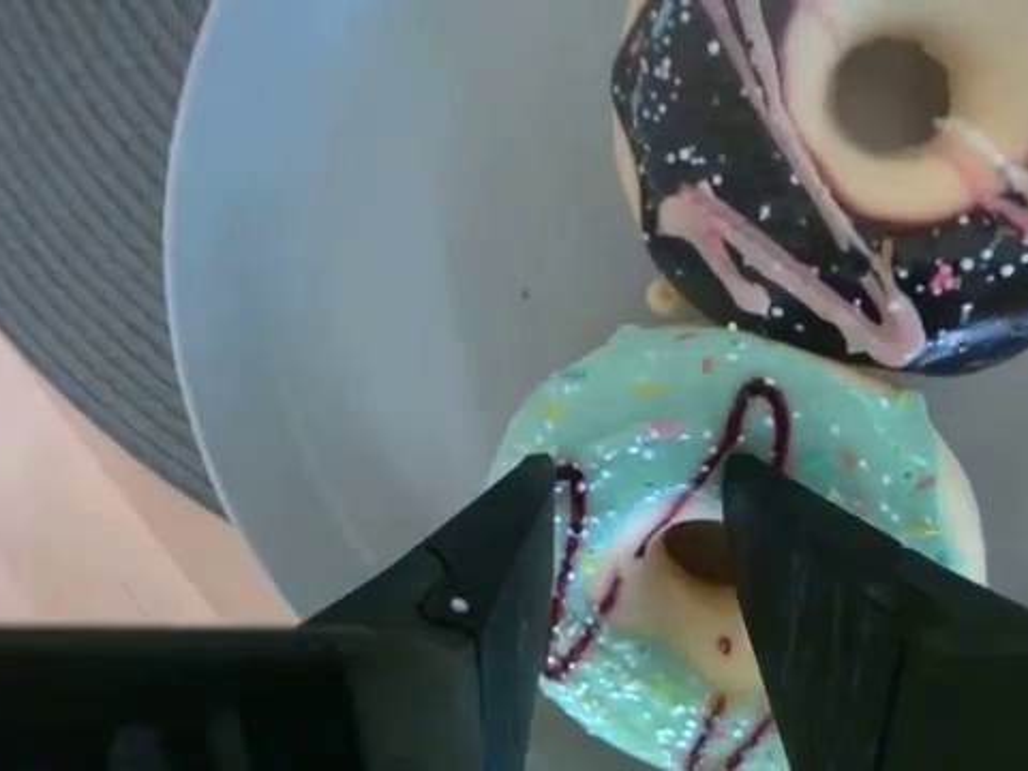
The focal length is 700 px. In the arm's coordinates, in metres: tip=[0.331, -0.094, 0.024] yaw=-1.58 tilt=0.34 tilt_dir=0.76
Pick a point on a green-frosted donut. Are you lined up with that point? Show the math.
Green-frosted donut: pixel (855, 444)
Where the gripper would land: (649, 505)
Offset right in the image ≈ 0.030 m
Offset up in the image ≈ 0.011 m
Image right, in the arm's axes = (cos(yaw), sin(yaw)) = (cos(-1.58), sin(-1.58)) = (-0.009, -1.000)
Image up, in the arm's axes = (-sin(yaw), cos(yaw)) = (1.000, -0.009)
Move = offset right × image right + offset up × image up = 0.030 × (-0.009, -1.000) + 0.011 × (1.000, -0.009) = (0.011, -0.030) m
Target = tip + move = (0.331, -0.094) + (0.011, -0.030) = (0.342, -0.124) m
Distance to move = √(0.011² + (-0.030)²) = 0.032 m
Lined up (within 0.02 m)? 0.032 ≥ 0.02, so no
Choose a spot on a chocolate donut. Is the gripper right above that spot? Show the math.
Chocolate donut: pixel (757, 193)
Where the gripper would land: (649, 505)
Offset right in the image ≈ 0.016 m
Offset up in the image ≈ 0.046 m
Image right, in the arm's axes = (cos(yaw), sin(yaw)) = (cos(-1.58), sin(-1.58)) = (-0.009, -1.000)
Image up, in the arm's axes = (-sin(yaw), cos(yaw)) = (1.000, -0.009)
Move = offset right × image right + offset up × image up = 0.016 × (-0.009, -1.000) + 0.046 × (1.000, -0.009) = (0.046, -0.016) m
Target = tip + move = (0.331, -0.094) + (0.046, -0.016) = (0.377, -0.110) m
Distance to move = √(0.046² + (-0.016)²) = 0.049 m
Lined up (within 0.02 m)? 0.049 ≥ 0.02, so no
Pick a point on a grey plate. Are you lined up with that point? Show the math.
Grey plate: pixel (345, 255)
Where the gripper would land: (649, 505)
Offset right in the image ≈ -0.067 m
Offset up in the image ≈ 0.040 m
Image right, in the arm's axes = (cos(yaw), sin(yaw)) = (cos(-1.58), sin(-1.58)) = (-0.009, -1.000)
Image up, in the arm's axes = (-sin(yaw), cos(yaw)) = (1.000, -0.009)
Move = offset right × image right + offset up × image up = -0.067 × (-0.009, -1.000) + 0.040 × (1.000, -0.009) = (0.041, 0.067) m
Target = tip + move = (0.331, -0.094) + (0.041, 0.067) = (0.372, -0.027) m
Distance to move = √(0.041² + 0.067²) = 0.079 m
Lined up (within 0.02 m)? 0.079 ≥ 0.02, so no
